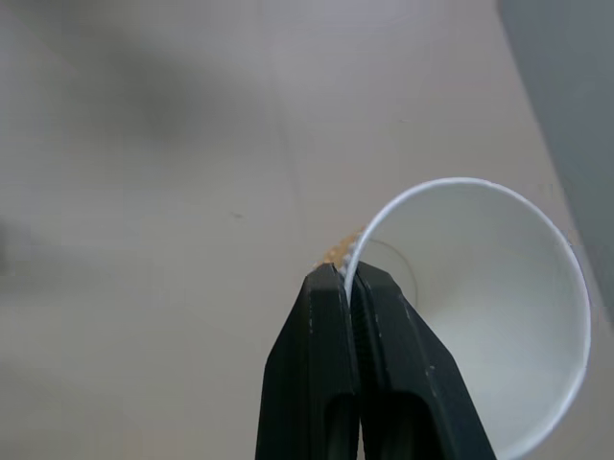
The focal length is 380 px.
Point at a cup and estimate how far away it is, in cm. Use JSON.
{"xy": [489, 272], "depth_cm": 11.2}
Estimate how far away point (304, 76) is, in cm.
33.0
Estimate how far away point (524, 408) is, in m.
0.09
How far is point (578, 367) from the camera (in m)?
0.09
